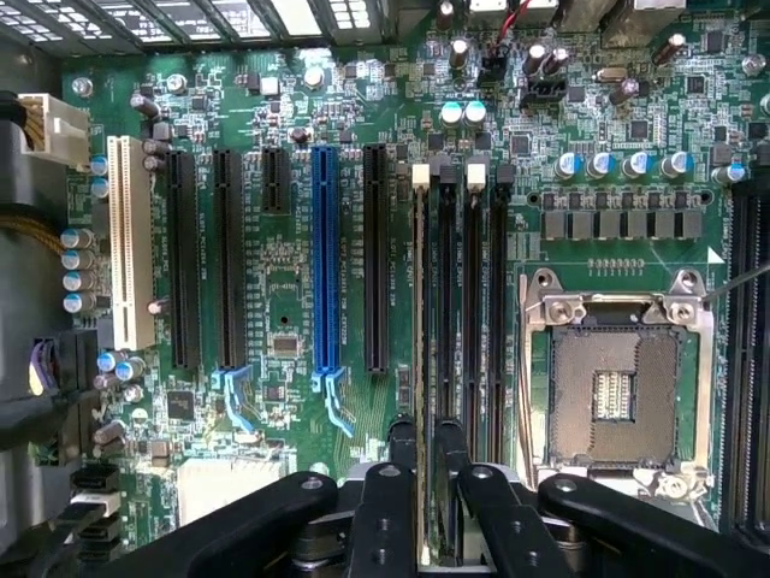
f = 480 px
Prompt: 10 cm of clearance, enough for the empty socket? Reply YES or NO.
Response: YES

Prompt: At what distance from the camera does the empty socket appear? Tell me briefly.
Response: About 19.1 cm.

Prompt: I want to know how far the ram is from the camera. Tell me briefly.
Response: That's 19.3 cm.

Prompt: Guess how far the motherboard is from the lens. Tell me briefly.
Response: I'd say 20.0 cm.

